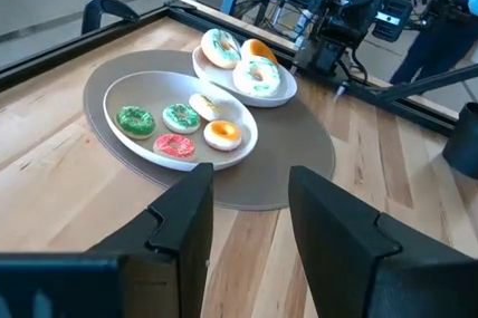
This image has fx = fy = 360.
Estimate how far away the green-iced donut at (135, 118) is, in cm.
42.8
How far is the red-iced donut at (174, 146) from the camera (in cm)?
41.4
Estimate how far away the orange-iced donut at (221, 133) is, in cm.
46.0
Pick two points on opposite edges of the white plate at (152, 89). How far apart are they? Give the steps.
Actual size ~ 19.5 cm
Opposite edges: (104, 97), (253, 146)
Size in the image = sqrt((253 - 104)**2 + (146 - 97)**2) = 157 px
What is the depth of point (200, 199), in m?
0.080
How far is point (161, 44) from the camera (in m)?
0.699
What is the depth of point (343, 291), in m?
0.072
